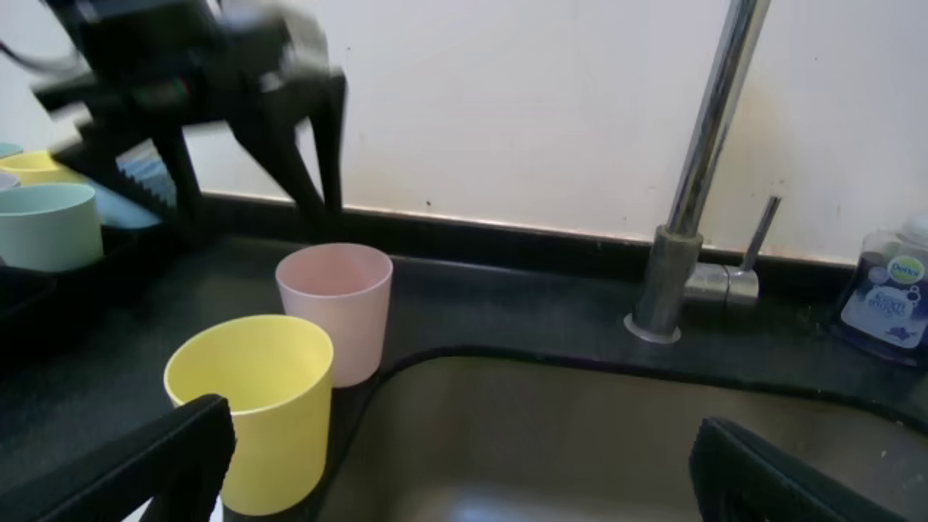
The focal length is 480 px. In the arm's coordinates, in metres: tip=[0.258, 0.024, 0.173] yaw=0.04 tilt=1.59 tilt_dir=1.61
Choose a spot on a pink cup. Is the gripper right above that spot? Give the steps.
Pink cup: at (337, 308)
Spot straight below the gripper: below the image
Offset right in the image ≈ -0.079 m
Offset up in the image ≈ 0.179 m
Image right, in the arm's axes = (cos(yaw), sin(yaw)) = (cos(0.04), sin(0.04)) = (0.999, 0.040)
Image up, in the arm's axes = (-sin(yaw), cos(yaw)) = (-0.040, 0.999)
Move = offset right × image right + offset up × image up = -0.079 × (0.999, 0.040) + 0.179 × (-0.040, 0.999) = (-0.086, 0.176) m
New position = tip + move = (0.258, 0.024) + (-0.086, 0.176) = (0.172, 0.200) m
Length of the move = √((-0.086)² + 0.176²) = 0.196 m
Lined up (within 0.02 m)? 0.196 ≥ 0.02, so no
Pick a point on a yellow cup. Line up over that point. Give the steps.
Yellow cup: at (255, 392)
Spot straight below the gripper: below the image
Offset right in the image ≈ -0.121 m
Offset up in the image ≈ 0.140 m
Image right, in the arm's axes = (cos(yaw), sin(yaw)) = (cos(0.04), sin(0.04)) = (0.999, 0.040)
Image up, in the arm's axes = (-sin(yaw), cos(yaw)) = (-0.040, 0.999)
Move = offset right × image right + offset up × image up = -0.121 × (0.999, 0.040) + 0.140 × (-0.040, 0.999) = (-0.126, 0.135) m
New position = tip + move = (0.258, 0.024) + (-0.126, 0.135) = (0.132, 0.159) m
Length of the move = √((-0.126)² + 0.135²) = 0.185 m
Lined up before moving (within 0.02 m)? 0.185 ≥ 0.02, so no
